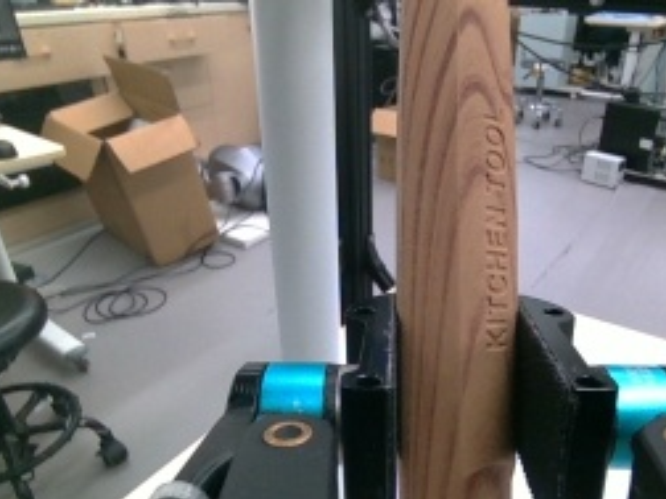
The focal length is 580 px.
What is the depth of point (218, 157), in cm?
258.0
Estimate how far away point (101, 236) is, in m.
2.444
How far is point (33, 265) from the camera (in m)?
2.208
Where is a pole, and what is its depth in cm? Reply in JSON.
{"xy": [294, 172], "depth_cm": 15.0}
